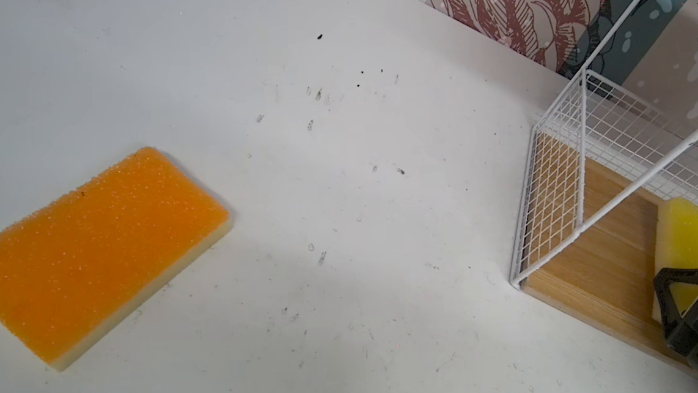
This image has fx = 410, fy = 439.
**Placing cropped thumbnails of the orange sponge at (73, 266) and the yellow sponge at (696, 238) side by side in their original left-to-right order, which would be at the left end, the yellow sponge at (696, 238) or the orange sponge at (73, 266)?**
the orange sponge

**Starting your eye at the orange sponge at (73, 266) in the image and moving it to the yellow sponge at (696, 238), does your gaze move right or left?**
right

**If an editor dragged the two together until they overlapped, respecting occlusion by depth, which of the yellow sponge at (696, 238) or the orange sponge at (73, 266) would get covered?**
the yellow sponge

